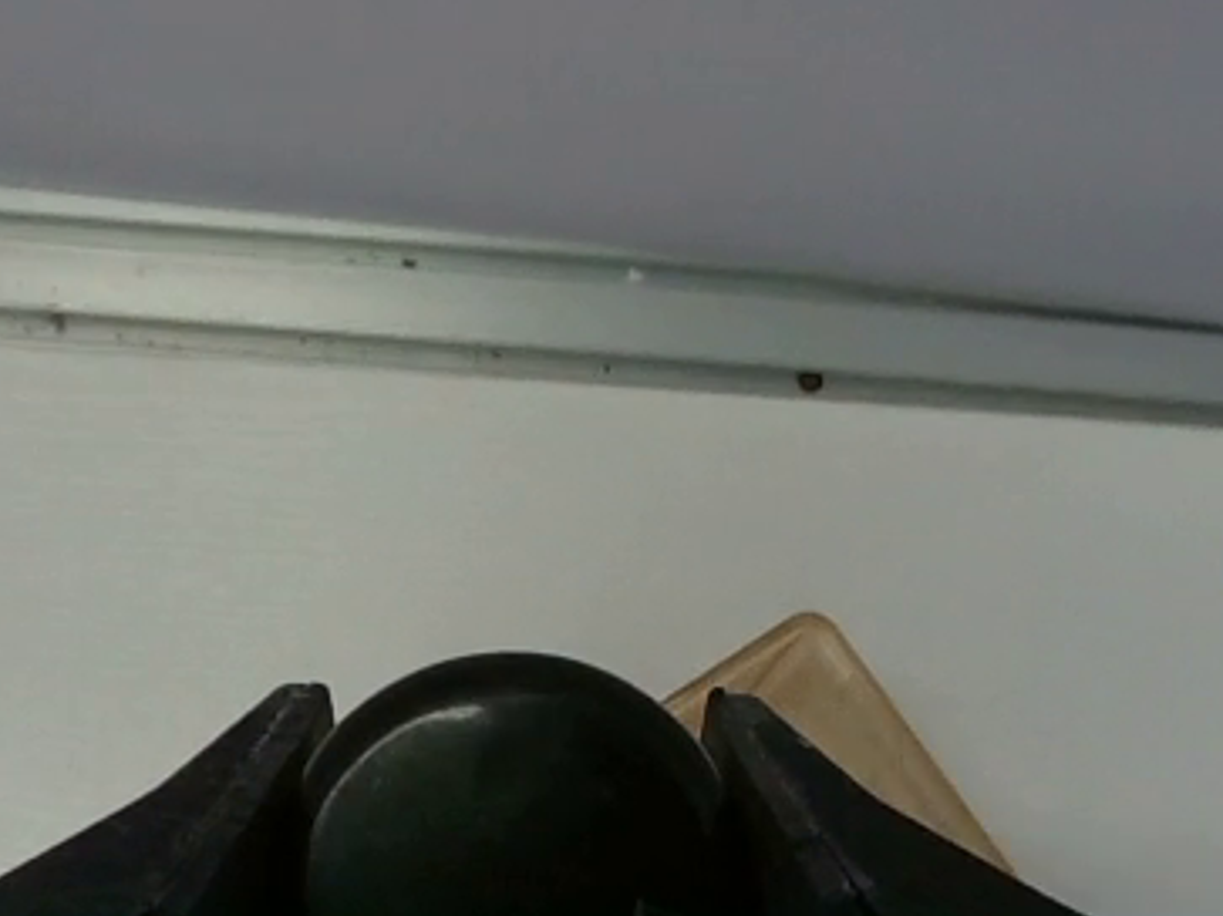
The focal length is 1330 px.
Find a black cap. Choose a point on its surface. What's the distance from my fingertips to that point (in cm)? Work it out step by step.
Where the fingertips would meet: at (514, 716), depth ≈ 14.9 cm
Black cap: at (520, 907), depth ≈ 10.1 cm
Ahead = object depth - fingertip depth = 10.1 - 14.9 = -4.8 cm
Right of the fingertips ≈ 0.0 cm
Down from the fingertips ≈ 0.8 cm
Total distance = sqrt(ahead^2 + right^2 + down^2) = sqrt((-4.8)^2 + 0.0^2 + 0.8^2) = 4.9 cm
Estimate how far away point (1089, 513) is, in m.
0.327
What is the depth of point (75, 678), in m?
0.302
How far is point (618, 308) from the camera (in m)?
0.350
